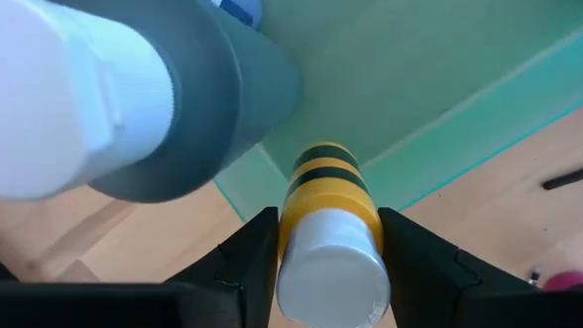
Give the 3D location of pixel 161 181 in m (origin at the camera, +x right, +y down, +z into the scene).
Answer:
(-0.028, 0.004, 0.069)

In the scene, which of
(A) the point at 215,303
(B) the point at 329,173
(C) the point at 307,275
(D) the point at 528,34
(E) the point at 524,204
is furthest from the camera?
(E) the point at 524,204

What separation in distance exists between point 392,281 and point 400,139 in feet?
0.41

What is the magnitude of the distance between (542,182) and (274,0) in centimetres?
19.6

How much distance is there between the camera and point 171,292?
36mm

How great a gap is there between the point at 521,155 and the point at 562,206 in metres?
0.04

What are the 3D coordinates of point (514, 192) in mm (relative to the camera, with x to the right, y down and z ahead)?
(139, 18, 197)

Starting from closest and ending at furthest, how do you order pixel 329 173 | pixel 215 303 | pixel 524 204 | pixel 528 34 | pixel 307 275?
pixel 215 303, pixel 307 275, pixel 329 173, pixel 528 34, pixel 524 204

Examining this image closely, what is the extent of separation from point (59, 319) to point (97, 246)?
0.24m

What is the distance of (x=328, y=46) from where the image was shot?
188 mm

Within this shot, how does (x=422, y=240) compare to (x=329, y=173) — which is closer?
(x=422, y=240)

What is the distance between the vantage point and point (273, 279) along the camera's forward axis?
0.292 feet

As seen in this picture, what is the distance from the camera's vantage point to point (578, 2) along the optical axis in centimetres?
16.8

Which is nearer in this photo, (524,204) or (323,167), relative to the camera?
(323,167)

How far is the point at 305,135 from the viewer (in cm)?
20.3

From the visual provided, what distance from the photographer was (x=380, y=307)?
0.250 feet

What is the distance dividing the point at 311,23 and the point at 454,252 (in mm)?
155

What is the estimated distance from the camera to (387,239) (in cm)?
9.0

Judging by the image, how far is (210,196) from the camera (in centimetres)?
22.1

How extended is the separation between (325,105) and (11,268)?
0.28 m

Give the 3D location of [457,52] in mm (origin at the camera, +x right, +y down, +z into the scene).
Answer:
(95, -64, 181)

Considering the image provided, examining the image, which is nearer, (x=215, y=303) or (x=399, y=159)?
(x=215, y=303)

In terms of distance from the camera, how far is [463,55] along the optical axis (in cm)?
18.1
